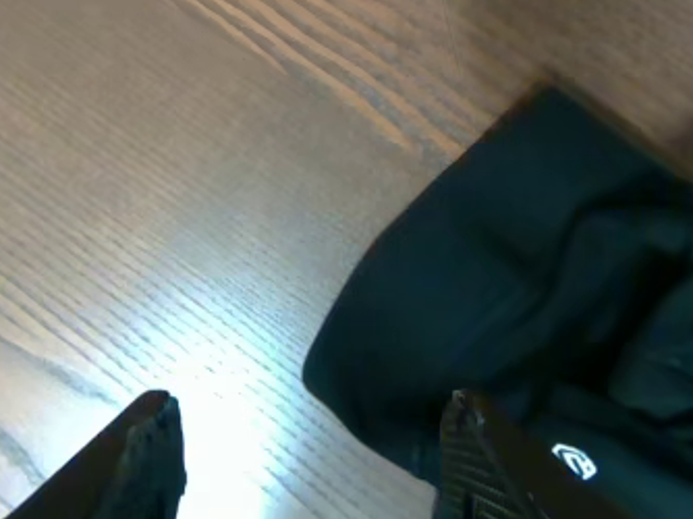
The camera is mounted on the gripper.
> lateral offset of the dark cloth seen at (579,287) from the gripper fingers in centimeters?
12.1 cm right.
> depth of the dark cloth seen at (579,287)
(in centimeters)
30.7 cm.
